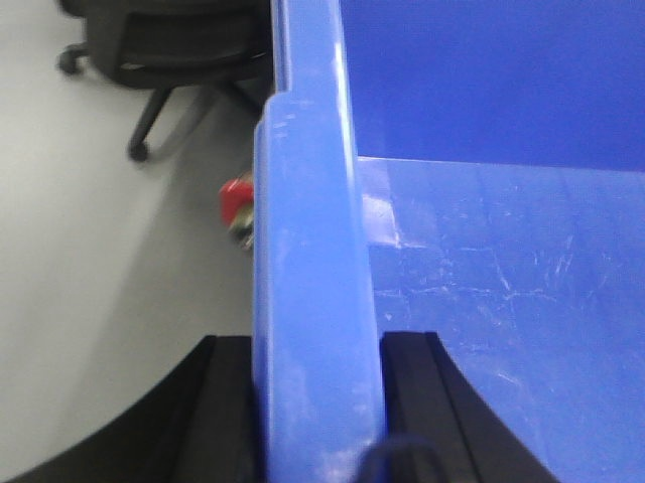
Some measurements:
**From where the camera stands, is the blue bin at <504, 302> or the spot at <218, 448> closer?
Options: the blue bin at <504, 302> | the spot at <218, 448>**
the spot at <218, 448>

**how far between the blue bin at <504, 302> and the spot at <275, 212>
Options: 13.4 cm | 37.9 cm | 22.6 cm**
22.6 cm

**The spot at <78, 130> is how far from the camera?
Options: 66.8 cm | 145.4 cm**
145.4 cm

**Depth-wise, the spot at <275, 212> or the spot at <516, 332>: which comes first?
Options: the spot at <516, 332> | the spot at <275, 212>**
the spot at <275, 212>

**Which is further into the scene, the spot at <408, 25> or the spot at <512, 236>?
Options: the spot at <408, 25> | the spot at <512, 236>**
the spot at <512, 236>

